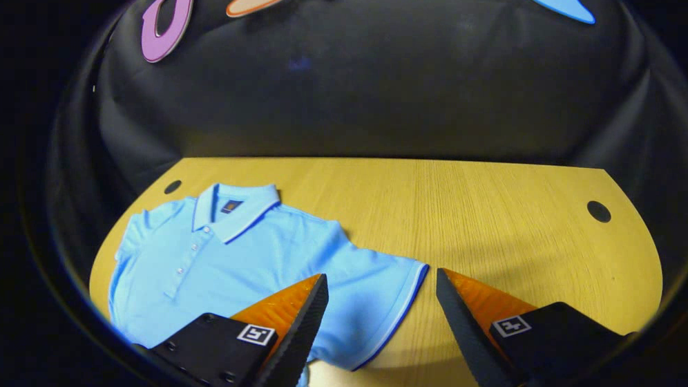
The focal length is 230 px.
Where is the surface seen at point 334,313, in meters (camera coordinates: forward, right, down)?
(0.175, -0.013, 0.123)

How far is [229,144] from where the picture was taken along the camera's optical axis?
41.8 cm

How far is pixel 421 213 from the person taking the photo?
0.829 feet

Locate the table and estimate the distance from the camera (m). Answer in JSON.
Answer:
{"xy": [503, 222], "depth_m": 0.211}

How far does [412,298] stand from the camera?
172 mm

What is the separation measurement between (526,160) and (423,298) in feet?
1.14

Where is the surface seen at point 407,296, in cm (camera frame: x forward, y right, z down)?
(17.5, 5.3, 10.7)

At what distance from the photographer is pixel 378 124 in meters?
0.33

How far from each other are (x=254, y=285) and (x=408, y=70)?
1.179 ft

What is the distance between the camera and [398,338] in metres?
0.14

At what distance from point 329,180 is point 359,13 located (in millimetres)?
286

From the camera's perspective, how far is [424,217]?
247mm

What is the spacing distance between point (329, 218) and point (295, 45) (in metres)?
0.28

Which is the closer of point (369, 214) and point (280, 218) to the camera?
point (369, 214)

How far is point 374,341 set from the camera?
0.15m

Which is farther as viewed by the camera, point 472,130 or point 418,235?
point 472,130

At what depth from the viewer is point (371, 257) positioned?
0.22 m

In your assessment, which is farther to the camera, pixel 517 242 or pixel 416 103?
pixel 416 103

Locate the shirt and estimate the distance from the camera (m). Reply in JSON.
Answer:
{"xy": [234, 263], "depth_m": 0.233}
